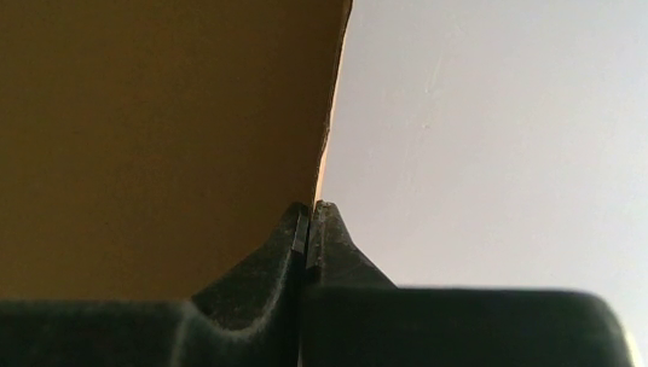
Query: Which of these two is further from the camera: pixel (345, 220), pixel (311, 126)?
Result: pixel (345, 220)
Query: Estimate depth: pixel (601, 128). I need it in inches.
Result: 22.6
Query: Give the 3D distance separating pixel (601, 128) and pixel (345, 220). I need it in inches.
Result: 12.1
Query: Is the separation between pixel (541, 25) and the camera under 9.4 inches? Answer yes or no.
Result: no
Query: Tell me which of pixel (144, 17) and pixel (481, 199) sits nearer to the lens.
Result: pixel (144, 17)
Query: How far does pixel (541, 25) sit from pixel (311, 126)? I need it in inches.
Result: 18.1
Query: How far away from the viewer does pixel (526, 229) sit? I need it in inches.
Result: 23.8
